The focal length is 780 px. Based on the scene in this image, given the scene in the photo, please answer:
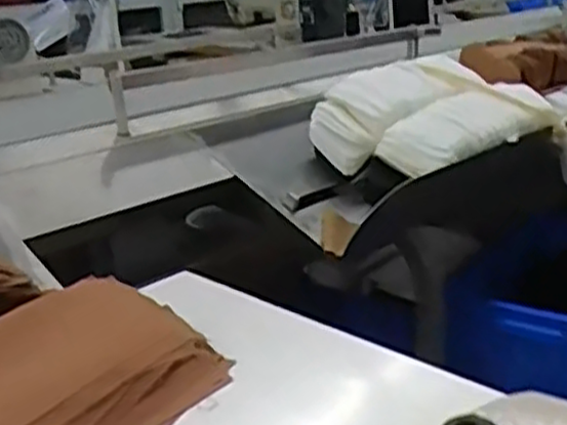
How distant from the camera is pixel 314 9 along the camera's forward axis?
2.516 meters

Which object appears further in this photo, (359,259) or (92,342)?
(359,259)

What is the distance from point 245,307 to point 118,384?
183 millimetres

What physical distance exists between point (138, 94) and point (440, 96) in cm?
46.4

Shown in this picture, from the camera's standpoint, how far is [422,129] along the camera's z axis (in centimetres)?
115.3

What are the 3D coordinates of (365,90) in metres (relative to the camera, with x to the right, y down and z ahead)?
(0.124, -0.185, 1.178)

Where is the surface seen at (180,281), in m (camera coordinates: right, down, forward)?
(-0.099, 0.066, 0.762)

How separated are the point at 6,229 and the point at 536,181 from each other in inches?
39.10

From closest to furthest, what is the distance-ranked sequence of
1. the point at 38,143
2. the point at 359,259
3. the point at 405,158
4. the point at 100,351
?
the point at 100,351 < the point at 38,143 < the point at 405,158 < the point at 359,259

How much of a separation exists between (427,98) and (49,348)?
812mm

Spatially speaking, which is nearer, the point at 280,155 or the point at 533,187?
the point at 280,155

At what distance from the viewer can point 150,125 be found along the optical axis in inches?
49.34

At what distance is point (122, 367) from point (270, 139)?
26.37 inches

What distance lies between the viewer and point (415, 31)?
5.189 ft

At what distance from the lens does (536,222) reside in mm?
1540

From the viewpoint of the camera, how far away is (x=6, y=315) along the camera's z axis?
1.893 ft

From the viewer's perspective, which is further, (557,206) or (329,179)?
(557,206)

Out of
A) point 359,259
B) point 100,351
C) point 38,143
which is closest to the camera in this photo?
point 100,351

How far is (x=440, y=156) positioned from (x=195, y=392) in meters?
0.659

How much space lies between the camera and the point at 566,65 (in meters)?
1.500

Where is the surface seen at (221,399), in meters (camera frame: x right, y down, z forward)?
(-0.045, 0.138, 0.578)

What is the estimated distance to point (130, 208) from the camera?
105.6cm

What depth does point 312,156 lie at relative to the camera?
4.099 ft
